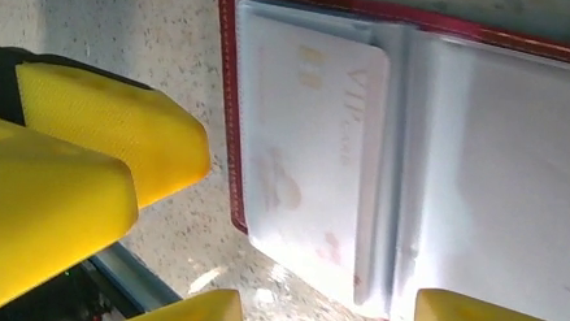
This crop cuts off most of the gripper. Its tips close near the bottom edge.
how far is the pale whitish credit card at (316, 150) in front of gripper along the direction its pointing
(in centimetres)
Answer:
6.7
